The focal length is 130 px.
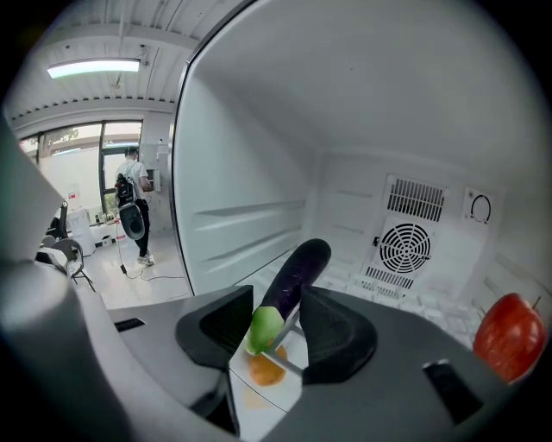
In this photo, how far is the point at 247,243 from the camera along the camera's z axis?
0.13 m

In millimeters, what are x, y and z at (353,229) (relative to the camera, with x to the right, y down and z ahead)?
(123, 12, 191)

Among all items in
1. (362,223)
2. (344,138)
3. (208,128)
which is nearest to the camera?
(208,128)

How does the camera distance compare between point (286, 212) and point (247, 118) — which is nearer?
point (247, 118)

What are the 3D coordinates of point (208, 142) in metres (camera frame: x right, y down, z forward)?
(-0.047, -0.055, 0.076)

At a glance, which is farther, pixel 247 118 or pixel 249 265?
pixel 249 265

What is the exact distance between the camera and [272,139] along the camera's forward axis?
0.12 meters

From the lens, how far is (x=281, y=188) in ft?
0.51

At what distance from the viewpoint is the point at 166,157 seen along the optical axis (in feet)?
6.30

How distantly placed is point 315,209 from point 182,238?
198 mm

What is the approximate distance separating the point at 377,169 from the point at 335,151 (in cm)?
6.8

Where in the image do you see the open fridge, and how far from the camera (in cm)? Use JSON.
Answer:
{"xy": [258, 172], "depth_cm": 11.9}

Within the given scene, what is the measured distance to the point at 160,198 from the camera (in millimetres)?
2011

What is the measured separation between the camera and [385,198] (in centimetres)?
15.4

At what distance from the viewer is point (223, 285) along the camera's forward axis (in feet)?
0.39

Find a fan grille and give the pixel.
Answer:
(405, 245)

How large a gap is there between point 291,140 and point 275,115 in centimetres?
4.4

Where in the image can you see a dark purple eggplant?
(297, 268)

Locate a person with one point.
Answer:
[131, 168]

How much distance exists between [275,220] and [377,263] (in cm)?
17.5

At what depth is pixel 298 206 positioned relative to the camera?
200 mm
